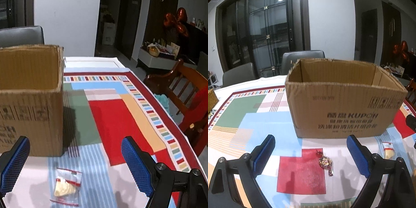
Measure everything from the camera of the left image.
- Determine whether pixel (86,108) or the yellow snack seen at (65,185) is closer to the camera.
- The yellow snack seen at (65,185) is closest.
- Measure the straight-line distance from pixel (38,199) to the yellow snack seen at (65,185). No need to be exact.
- Estimated: 2 inches.
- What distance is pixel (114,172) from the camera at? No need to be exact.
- About 9 inches.
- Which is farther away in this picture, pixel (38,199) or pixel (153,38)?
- My answer is pixel (153,38).
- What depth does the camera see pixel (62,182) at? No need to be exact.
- Its depth is about 7 inches.
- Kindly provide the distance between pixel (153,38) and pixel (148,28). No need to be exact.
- 8 inches or so.
